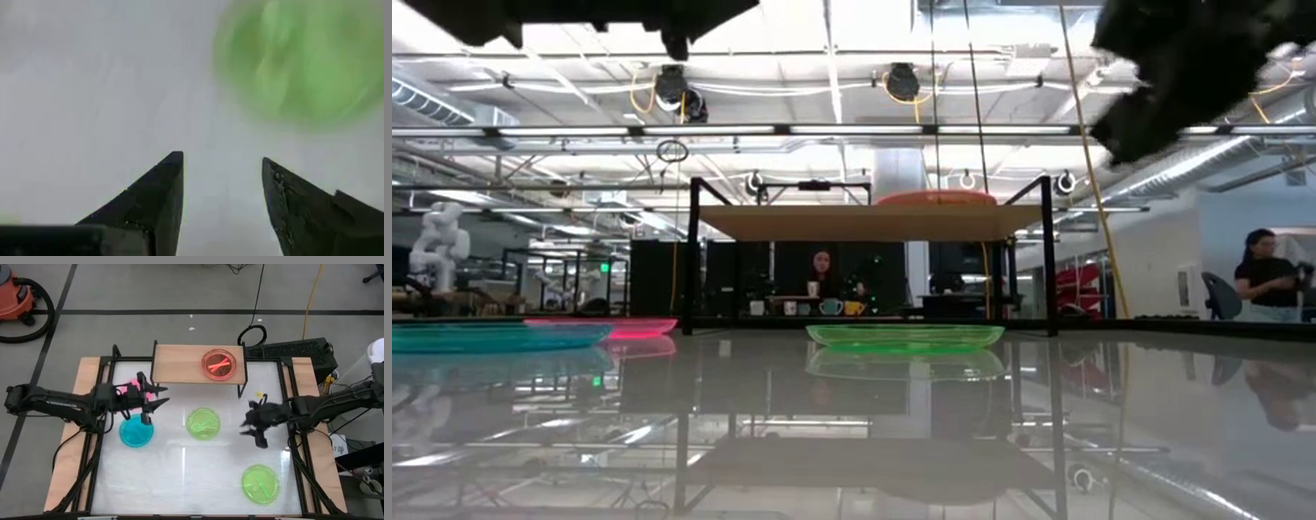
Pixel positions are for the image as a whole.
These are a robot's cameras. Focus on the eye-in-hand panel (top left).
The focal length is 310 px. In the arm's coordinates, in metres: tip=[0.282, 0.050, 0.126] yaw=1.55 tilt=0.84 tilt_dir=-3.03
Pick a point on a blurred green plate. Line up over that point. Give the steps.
Blurred green plate: at (307, 57)
Where the gripper would land: (229, 216)
Gap right in the image ~ 0.077 m
Gap up in the image ~ 0.133 m
Image right, in the arm's axes = (cos(yaw), sin(yaw)) = (cos(1.55), sin(1.55)) = (0.021, 1.000)
Image up, in the arm's axes = (-sin(yaw), cos(yaw)) = (-1.000, 0.021)
Move = gap right * image right + gap up * image up = 0.077 * (0.021, 1.000) + 0.133 * (-1.000, 0.021) = (-0.131, 0.080) m
New position = tip + move = (0.282, 0.050) + (-0.131, 0.080) = (0.151, 0.130) m
Length of the move = sqrt((-0.131)**2 + 0.080**2) = 0.153 m
Lined up to begin with (within 0.02 m)? 0.153 >= 0.02, so no
